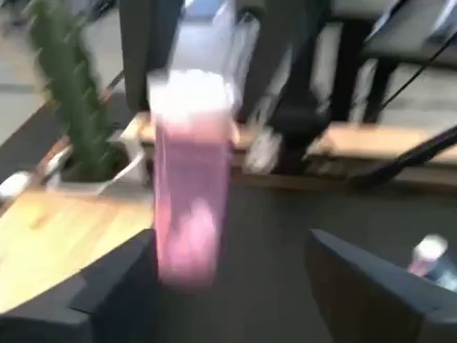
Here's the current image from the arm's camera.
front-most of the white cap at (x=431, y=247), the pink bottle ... The pink bottle
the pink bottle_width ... 2.2 centimetres
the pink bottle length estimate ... 7.0 centimetres
